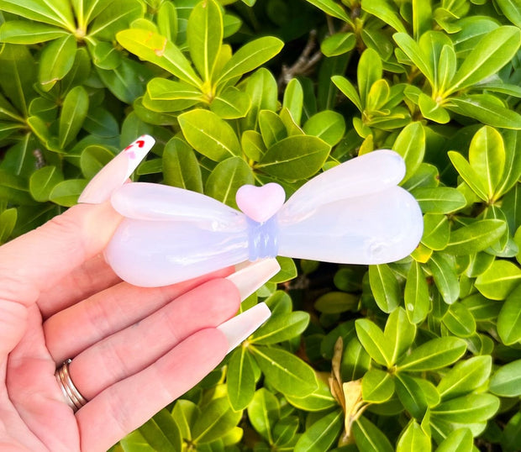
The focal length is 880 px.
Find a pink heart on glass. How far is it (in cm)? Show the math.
Location: (260, 201)
Edge pixels: (237, 202), (285, 198)
Size in the image = √((285 - 237)² + (202 - 198)²) = 48 px
True size ≈ 1.6 cm
Distance from the camera = focal length × true size / size in the image = 880 × 1.6 / 48 = 29.3 cm
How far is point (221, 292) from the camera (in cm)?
33.4
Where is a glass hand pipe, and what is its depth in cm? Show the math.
Location: (266, 223)
Edge pixels: (107, 245), (418, 205)
Size in the image = √((418 - 107)² + (245 - 205)²) = 314 px
True size ≈ 11.0 cm
Distance from the camera = focal length × true size / size in the image = 880 × 11.0 / 314 = 30.8 cm
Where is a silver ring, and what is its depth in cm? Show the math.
Location: (69, 387)
Edge pixels: (61, 365), (77, 410)
Size in the image = √((77 - 61)² + (410 - 365)²) = 48 px
True size ≈ 1.9 cm
Distance from the camera = focal length × true size / size in the image = 880 × 1.9 / 48 = 34.8 cm
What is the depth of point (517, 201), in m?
0.355
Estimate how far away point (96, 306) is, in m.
0.350
